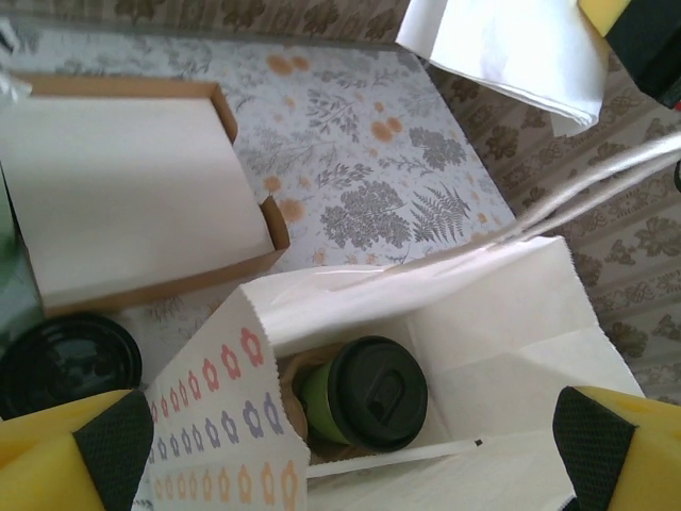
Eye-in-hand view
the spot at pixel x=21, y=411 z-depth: 28 centimetres
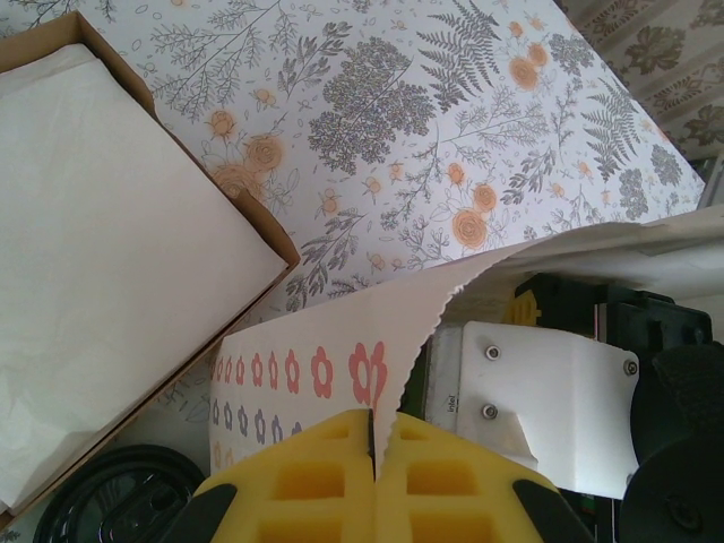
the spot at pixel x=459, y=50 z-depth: 47 centimetres
